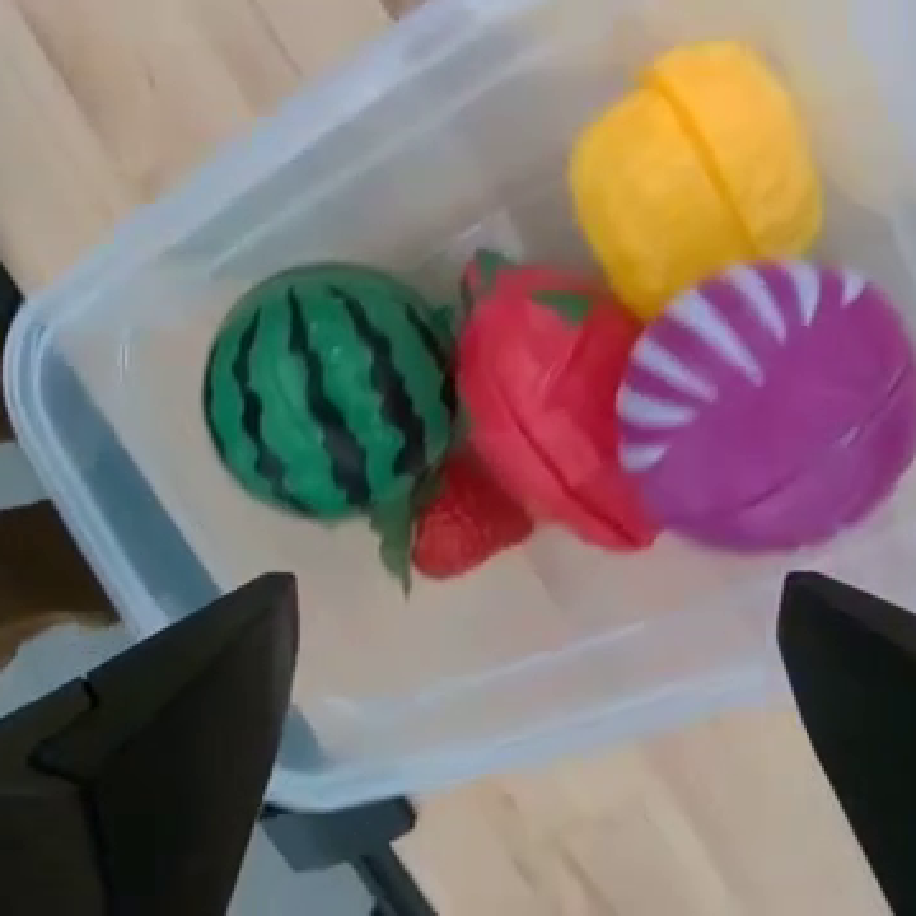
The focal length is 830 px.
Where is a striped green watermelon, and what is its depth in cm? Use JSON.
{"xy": [326, 390], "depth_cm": 17.8}
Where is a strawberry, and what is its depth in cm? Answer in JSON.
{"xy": [466, 520], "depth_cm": 21.0}
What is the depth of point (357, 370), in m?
0.178
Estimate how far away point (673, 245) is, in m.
0.160
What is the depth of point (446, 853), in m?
0.283
